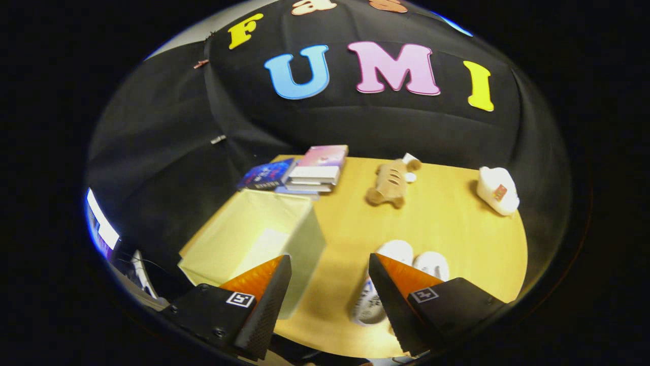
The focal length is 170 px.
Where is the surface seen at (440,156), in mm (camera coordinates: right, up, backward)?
(521, 179, -646)

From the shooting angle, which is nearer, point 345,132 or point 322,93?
point 322,93

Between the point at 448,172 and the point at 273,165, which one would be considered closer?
the point at 448,172

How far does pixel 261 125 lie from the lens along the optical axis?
0.866 meters

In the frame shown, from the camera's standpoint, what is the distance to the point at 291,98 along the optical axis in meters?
0.693

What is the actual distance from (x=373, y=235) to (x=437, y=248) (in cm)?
17.7

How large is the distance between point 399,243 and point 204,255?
44.1 cm

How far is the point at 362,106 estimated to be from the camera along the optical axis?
0.630 metres

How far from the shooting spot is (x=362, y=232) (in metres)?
0.418

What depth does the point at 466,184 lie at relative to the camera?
48.1cm

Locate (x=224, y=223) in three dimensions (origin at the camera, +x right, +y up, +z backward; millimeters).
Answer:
(-249, -92, -330)

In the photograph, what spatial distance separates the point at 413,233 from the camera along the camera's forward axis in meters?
0.380

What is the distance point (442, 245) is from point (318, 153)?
0.557 m

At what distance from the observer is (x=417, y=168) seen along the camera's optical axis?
518mm

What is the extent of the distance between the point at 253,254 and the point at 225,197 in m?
0.784

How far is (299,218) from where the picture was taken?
0.269m

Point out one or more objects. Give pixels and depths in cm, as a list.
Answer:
- storage box [259, 234]: 44.2 cm
- brown plush toy [392, 184]: 46.3 cm

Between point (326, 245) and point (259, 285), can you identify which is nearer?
point (259, 285)
